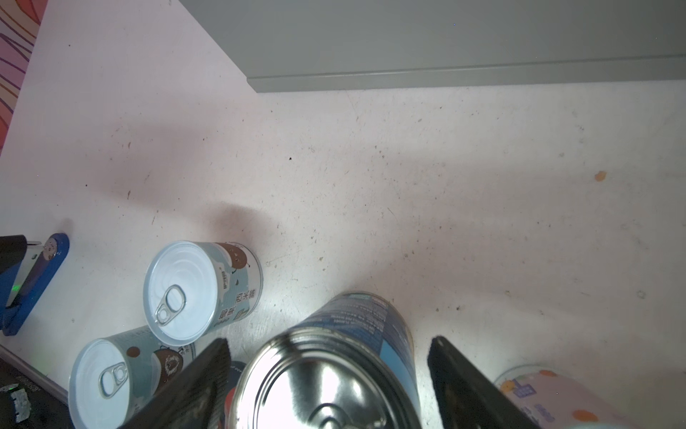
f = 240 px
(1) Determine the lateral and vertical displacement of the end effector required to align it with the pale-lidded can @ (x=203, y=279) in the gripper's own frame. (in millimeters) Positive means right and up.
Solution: [-95, -39]
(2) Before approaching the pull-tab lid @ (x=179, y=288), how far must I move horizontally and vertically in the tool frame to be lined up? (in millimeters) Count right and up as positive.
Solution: [-117, -49]
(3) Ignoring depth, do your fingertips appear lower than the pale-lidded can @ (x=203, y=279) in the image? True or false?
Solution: True
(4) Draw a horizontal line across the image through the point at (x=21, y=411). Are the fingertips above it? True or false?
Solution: True
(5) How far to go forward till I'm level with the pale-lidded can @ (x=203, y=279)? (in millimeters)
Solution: 84
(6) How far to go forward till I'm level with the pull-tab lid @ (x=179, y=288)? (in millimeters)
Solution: 86
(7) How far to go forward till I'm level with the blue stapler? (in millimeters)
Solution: 206
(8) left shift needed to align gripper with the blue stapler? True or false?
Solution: True
